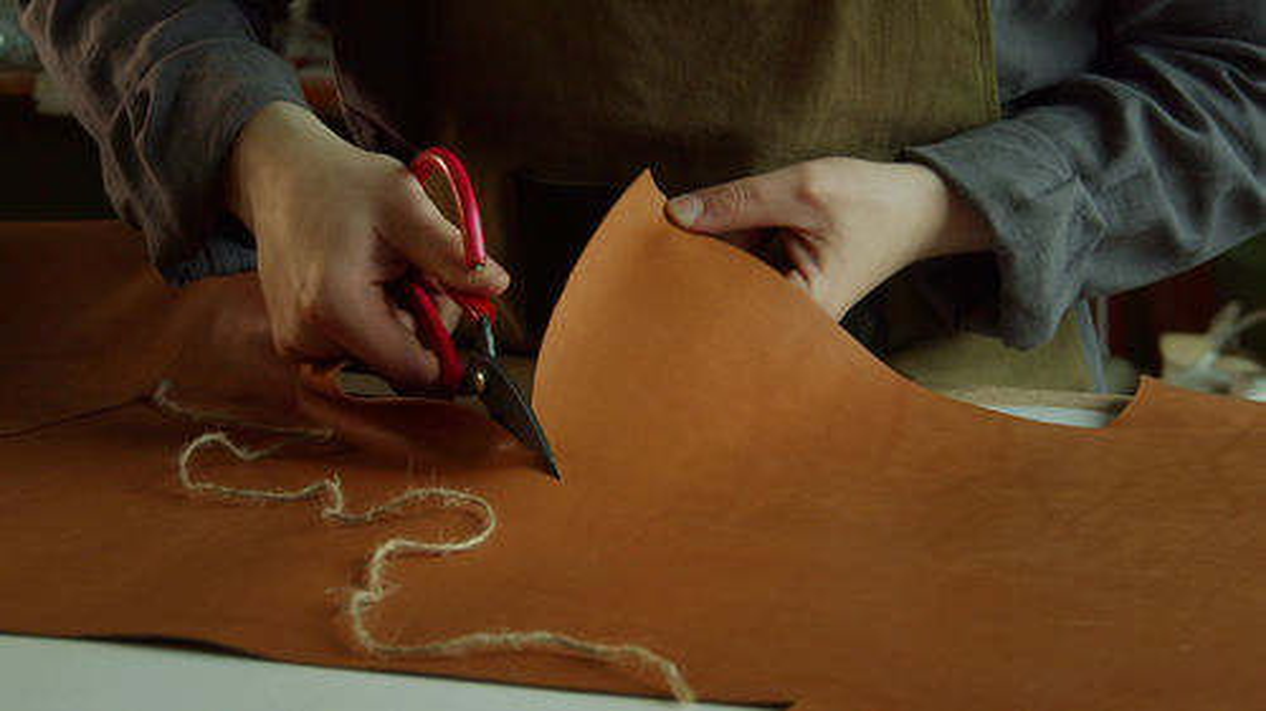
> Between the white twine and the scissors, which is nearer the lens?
the white twine
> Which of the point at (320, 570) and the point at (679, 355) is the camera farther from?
the point at (679, 355)
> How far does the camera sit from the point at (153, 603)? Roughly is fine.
32 inches
